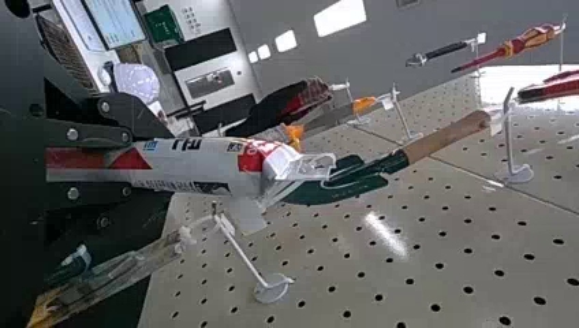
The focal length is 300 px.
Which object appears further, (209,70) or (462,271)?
(209,70)

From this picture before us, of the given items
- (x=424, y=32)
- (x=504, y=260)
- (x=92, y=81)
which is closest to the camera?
(x=504, y=260)

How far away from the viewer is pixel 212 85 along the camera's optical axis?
829.0 centimetres

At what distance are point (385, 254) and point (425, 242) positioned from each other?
0.124 ft

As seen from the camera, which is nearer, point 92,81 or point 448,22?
point 92,81

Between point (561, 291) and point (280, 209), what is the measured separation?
28.9cm

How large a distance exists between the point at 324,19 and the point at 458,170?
11.157 ft

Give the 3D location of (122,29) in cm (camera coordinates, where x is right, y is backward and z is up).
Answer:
(-91.6, -156.7, 71.1)

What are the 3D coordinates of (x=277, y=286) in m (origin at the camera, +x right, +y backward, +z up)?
(-0.015, -0.275, -0.115)

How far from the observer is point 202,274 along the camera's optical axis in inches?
13.03

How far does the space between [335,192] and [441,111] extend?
0.420 m

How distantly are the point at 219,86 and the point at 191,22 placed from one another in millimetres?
1736

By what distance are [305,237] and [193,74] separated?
8.788 meters

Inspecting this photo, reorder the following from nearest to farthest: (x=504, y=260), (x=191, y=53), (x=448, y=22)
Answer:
(x=504, y=260) → (x=448, y=22) → (x=191, y=53)

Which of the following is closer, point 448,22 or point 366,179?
point 366,179

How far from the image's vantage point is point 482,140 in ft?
1.341

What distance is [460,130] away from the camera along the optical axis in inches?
10.49

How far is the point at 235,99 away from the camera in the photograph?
27.400 ft

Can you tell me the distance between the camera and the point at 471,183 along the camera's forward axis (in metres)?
0.329

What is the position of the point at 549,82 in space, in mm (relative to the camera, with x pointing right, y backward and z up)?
(292, -337, 92)

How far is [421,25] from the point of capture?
6.695ft

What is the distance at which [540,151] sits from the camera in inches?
13.53

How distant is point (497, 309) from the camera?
0.199 meters
